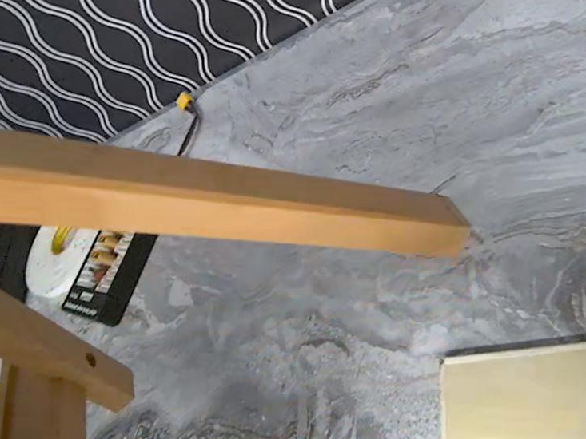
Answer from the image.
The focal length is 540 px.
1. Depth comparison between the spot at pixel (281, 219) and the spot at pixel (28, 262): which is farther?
The farther one is the spot at pixel (28, 262).
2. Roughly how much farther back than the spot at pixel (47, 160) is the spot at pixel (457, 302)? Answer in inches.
About 6.6 inches.
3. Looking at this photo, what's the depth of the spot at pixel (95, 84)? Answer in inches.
Approximately 25.7 inches.
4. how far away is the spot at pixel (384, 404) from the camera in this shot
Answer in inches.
Roughly 12.0 inches.
